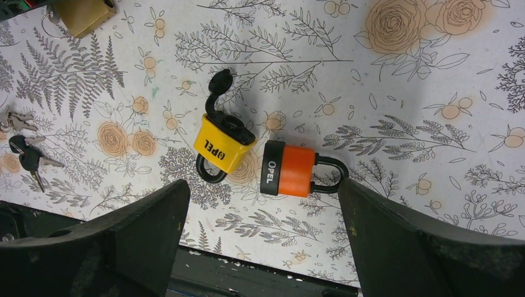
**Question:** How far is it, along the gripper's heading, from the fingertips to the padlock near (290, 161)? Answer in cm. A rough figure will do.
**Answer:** The padlock near (290, 161) is 5 centimeters ahead.

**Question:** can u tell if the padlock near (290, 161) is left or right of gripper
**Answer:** For the padlock near (290, 161), it's right.

